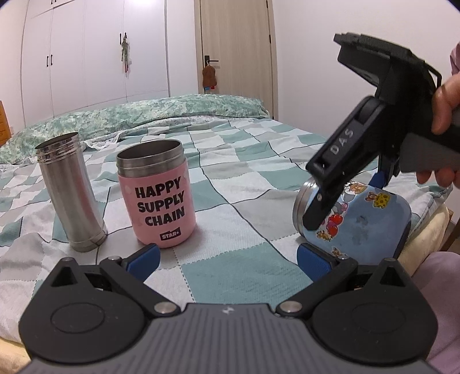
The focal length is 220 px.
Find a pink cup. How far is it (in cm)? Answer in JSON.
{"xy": [158, 198], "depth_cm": 21.1}
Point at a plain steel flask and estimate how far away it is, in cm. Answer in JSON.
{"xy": [69, 190], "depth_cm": 20.5}
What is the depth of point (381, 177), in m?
0.199
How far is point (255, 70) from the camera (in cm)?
214.1
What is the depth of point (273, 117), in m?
2.446
